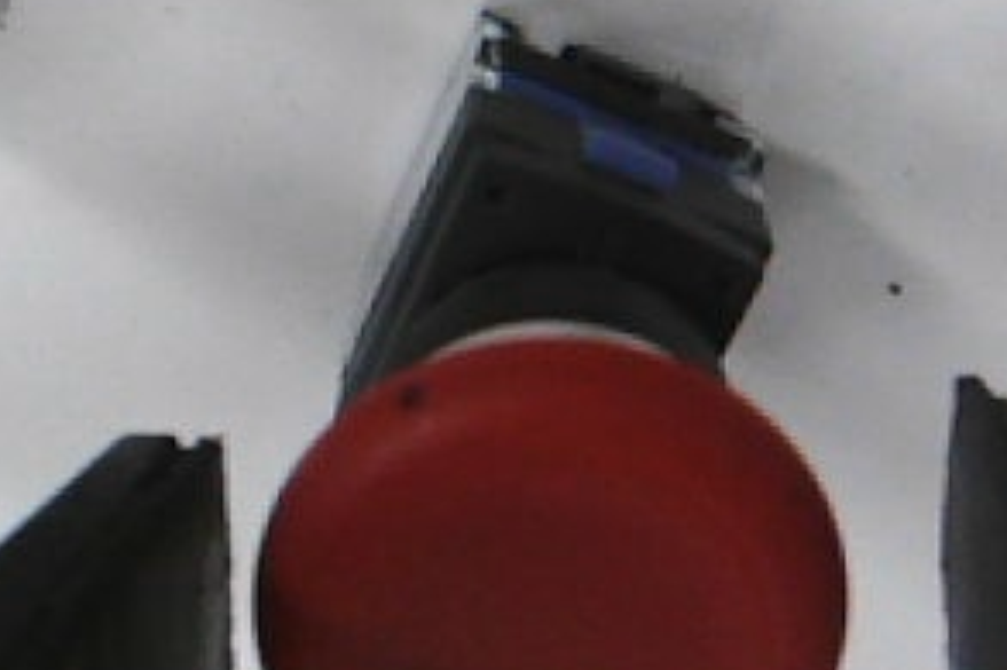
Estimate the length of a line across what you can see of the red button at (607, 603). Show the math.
Physical size ≈ 3.7 cm
Edges: (259, 603), (843, 603)
Size in pixels = 843 − 259 = 584 px
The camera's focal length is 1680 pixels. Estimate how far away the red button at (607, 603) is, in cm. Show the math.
Distance from the camera = focal length × physical size / size in pixels = 1680 × 3.7 / 584 = 10.6 cm
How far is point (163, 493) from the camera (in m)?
0.106
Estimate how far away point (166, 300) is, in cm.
18.2
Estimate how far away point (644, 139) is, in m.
0.154
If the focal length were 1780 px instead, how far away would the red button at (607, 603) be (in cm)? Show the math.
Distance from the camera = focal length × physical size / size in pixels = 1780 × 3.7 / 584 = 11.3 cm
